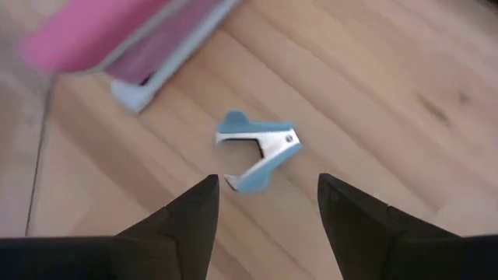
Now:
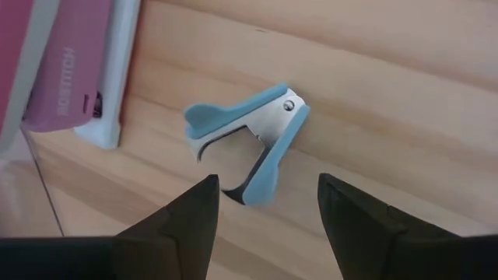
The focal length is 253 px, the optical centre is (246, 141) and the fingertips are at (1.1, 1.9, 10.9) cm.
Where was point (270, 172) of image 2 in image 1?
[263, 175]
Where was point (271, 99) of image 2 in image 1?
[279, 129]
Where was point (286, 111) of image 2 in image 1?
[286, 141]
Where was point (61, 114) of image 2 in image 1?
[129, 71]
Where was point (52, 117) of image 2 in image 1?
[125, 69]
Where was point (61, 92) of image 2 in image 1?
[137, 57]
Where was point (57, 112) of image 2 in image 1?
[127, 67]
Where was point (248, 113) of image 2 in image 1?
[262, 132]
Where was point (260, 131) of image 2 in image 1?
[264, 147]
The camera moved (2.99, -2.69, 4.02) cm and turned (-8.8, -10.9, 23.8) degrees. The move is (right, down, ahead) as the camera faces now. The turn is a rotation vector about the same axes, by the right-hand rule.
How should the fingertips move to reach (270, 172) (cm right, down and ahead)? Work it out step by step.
Same point in image 1: (263, 175)
Lens distortion: small
Corrected for the turn = (263, 175) rotated by (8.8, 10.9, -23.8) degrees = (316, 117)
Shift in y = 117 - 172 = -55 px
Pixels from centre = 117 - 141 = -24 px
Depth = (focal length · move down - pixels from centre · move ahead) / shift = (253 · (-2.69) - (-24) · 4.02) / (-55) = (-680.57 - (-96.48)) / (-55) = -584.09 / (-55) = 10.6 cm
Right of the camera = (x - centre x) · depth / focal length = (270 - 246) · 10.6 / 253 = 1.0 cm
Down from the camera = (y - centre y) · depth / focal length = (172 - 141) · 10.6 / 253 = 1.3 cm
From the fingertips = (right, down, depth) - fingertips = (1.0, 1.3, 10.6) - (1.1, 1.9, 10.9) = (-0.1, -0.6, -0.3) cm
Would closing now pinch that exact spot? yes
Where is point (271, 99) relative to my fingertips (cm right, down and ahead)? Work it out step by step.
Same point in image 1: (279, 129)
Lens distortion: small
Corrected for the turn = (279, 129) rotated by (8.8, 10.9, -23.8) degrees = (313, 66)
Shift in x = 313 - 271 = 42 px
Pixels from centre = 313 - 246 = 67 px
Depth = (focal length · move right - pixels from centre · move ahead) / shift = (253 · 2.99 - 67 · 4.02) / 42 = (756.47 - 269.34) / 42 = 487.13 / 42 = 11.6 cm
Right of the camera = (x - centre x) · depth / focal length = (271 - 246) · 11.6 / 253 = 1.1 cm
Down from the camera = (y - centre y) · depth / focal length = (99 - 141) · 11.6 / 253 = -1.9 cm
From the fingertips = (right, down, depth) - fingertips = (1.1, -1.9, 11.6) - (1.1, 1.9, 10.9) = (0.0, -3.8, 0.7) cm
Would closing now pinch that exact spot? no
